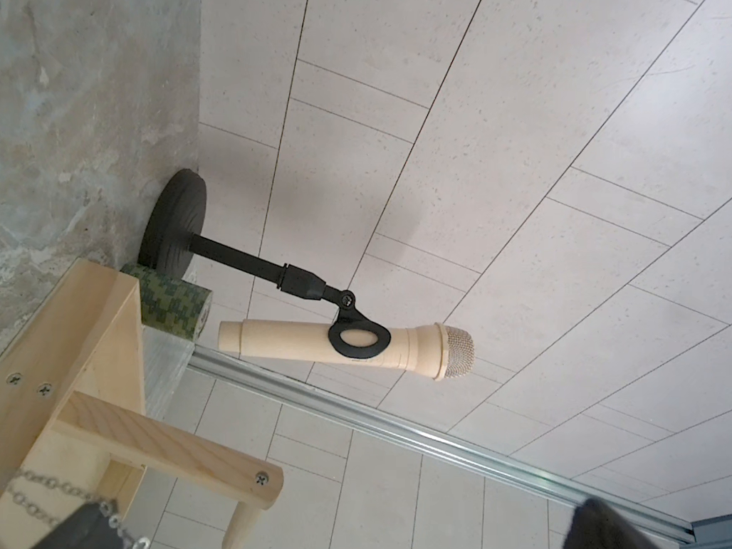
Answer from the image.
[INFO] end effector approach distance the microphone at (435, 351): 27.2 cm
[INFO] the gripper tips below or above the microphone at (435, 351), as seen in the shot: Below
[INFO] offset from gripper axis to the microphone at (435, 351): 8.3 cm right and 18.1 cm down
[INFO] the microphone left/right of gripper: Right
